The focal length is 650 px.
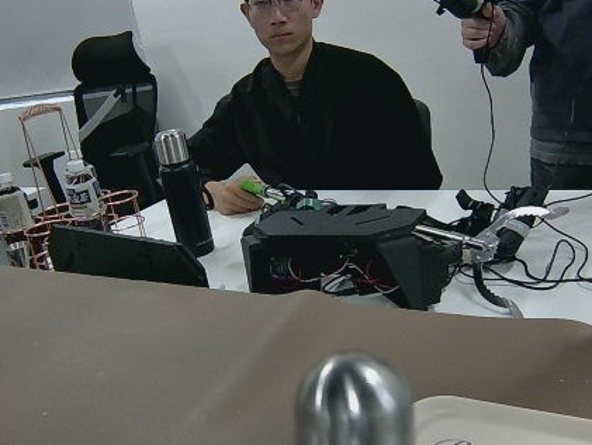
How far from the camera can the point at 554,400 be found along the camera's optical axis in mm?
506

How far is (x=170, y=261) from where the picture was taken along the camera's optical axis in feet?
3.009

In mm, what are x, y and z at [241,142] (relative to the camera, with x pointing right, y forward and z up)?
(-145, 1725, 210)

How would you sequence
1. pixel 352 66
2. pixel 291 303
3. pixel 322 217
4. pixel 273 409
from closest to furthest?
pixel 273 409
pixel 291 303
pixel 322 217
pixel 352 66

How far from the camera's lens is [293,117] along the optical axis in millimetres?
1634

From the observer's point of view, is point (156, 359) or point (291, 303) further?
point (291, 303)

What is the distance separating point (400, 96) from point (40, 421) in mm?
1227

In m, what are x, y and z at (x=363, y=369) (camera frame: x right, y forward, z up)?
(0.011, 0.109, -0.025)

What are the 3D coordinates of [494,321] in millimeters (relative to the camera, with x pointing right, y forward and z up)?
(195, 637, -98)

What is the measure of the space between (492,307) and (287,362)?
1.208 feet

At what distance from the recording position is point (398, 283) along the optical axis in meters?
0.862

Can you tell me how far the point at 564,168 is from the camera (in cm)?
157.2

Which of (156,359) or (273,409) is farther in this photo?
(156,359)

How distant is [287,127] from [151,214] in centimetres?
40.3

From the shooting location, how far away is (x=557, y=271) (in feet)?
3.164

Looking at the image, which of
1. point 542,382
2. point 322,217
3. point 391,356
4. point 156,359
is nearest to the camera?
point 542,382

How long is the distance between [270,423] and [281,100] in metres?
1.189

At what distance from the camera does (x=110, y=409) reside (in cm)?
61.3

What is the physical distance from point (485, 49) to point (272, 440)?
112.6cm

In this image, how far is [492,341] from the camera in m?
0.604

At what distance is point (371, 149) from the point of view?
1.603m

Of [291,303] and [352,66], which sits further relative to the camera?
[352,66]

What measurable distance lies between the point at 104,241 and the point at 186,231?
0.890 ft
